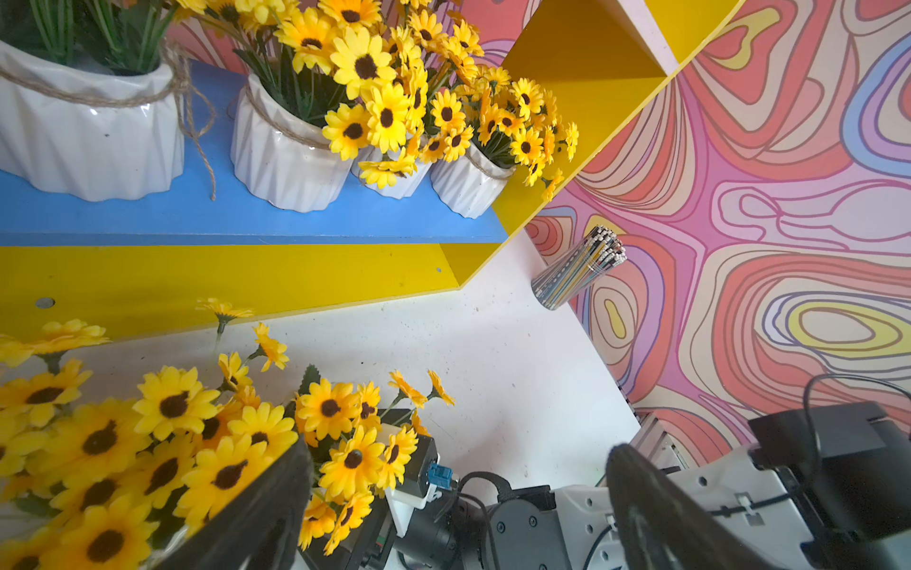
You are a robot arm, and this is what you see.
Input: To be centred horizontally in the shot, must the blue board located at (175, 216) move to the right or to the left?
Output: right
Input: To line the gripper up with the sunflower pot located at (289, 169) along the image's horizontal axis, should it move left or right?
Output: left
